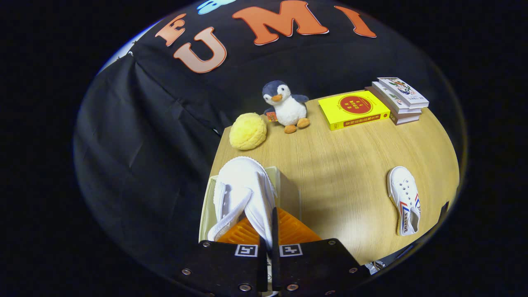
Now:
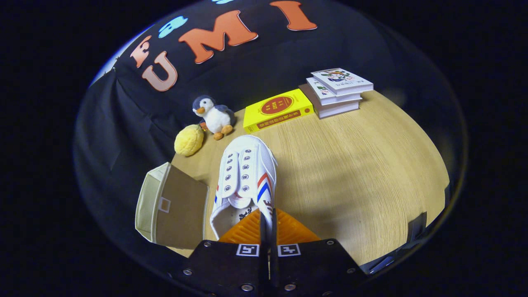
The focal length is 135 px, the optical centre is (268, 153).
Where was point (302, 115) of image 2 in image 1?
[381, 118]
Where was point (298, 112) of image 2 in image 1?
[379, 116]
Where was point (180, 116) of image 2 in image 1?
[220, 103]
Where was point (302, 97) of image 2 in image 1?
[378, 101]
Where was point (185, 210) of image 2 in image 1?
hidden
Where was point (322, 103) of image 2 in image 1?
[399, 111]
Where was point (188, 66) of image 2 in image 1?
[242, 46]
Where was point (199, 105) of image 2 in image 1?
[277, 91]
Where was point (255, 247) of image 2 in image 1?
on the gripper
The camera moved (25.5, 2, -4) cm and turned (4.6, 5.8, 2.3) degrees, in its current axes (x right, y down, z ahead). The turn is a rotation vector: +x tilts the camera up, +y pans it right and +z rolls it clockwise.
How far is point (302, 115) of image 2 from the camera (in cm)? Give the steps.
Match in image 1: (381, 118)
Lens distortion: too large to triangulate
Depth ≈ 44.7 cm
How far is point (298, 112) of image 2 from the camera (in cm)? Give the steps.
Match in image 1: (379, 116)
Lens distortion: too large to triangulate
Depth ≈ 43.9 cm
